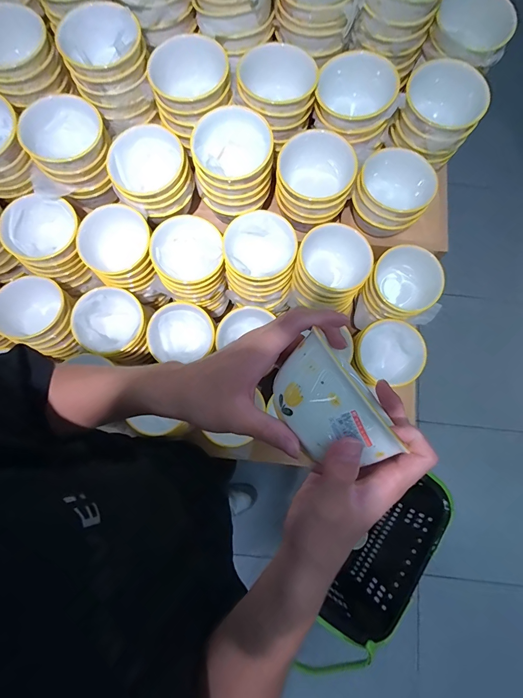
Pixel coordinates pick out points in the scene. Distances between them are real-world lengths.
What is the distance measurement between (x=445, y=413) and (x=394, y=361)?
1080 millimetres

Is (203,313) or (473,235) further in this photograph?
(473,235)

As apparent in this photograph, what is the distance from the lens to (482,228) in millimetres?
1700

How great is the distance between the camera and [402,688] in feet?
5.596

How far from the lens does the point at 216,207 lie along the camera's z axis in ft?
2.004

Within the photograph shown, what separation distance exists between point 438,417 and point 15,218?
1.611 m

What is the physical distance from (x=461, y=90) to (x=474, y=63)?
0.129 feet

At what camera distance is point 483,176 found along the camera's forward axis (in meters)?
1.658

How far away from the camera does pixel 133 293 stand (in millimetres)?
658

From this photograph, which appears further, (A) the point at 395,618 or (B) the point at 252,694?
(A) the point at 395,618

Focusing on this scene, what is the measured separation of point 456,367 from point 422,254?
1162mm

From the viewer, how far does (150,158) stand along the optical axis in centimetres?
57.5

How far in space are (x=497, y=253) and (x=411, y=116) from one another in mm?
1433

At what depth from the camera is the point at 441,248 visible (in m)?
0.634

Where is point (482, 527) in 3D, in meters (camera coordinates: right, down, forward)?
(1.246, 1.004, 2.036)

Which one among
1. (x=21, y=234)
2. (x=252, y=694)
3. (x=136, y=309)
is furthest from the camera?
(x=136, y=309)

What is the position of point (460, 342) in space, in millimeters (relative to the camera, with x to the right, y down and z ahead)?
(884, -28, 1605)

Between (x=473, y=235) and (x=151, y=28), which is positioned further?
(x=473, y=235)

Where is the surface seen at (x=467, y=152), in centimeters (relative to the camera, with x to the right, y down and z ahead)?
(92.8, -88.6, 162.5)

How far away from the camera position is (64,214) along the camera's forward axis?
0.642 m

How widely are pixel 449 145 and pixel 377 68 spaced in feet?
0.521

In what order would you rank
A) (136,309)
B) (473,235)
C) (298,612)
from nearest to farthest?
(298,612) < (136,309) < (473,235)

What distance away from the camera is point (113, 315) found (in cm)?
66.8
